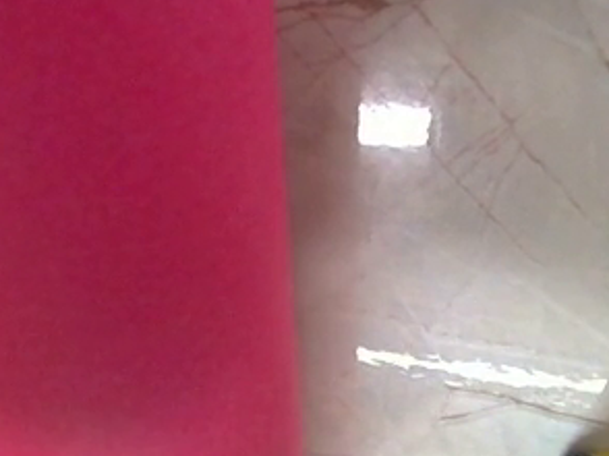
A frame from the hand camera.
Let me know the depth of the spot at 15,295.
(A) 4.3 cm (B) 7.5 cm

(B)

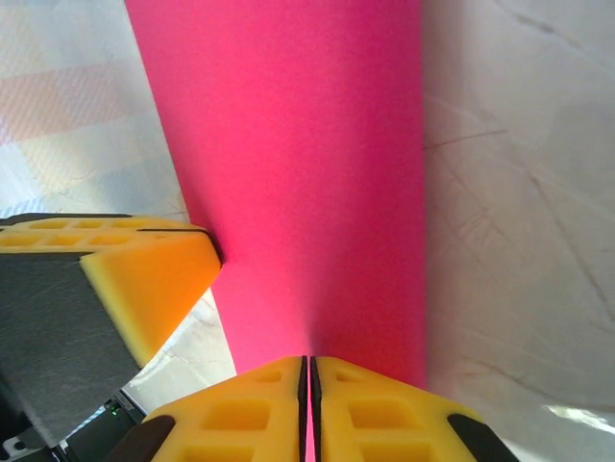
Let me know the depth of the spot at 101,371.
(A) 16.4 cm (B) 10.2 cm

(B)

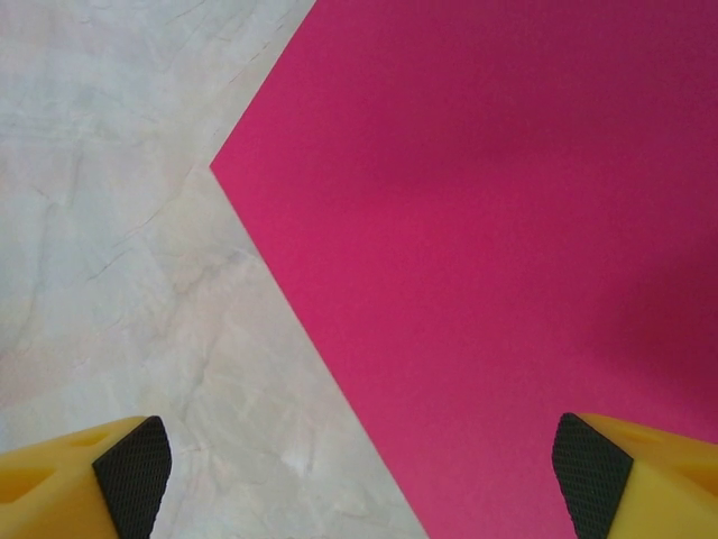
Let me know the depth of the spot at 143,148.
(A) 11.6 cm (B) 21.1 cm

(B)

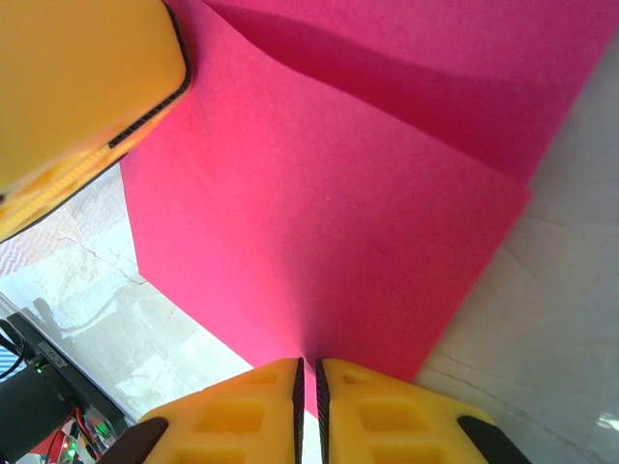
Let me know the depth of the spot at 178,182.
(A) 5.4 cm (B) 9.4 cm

(B)

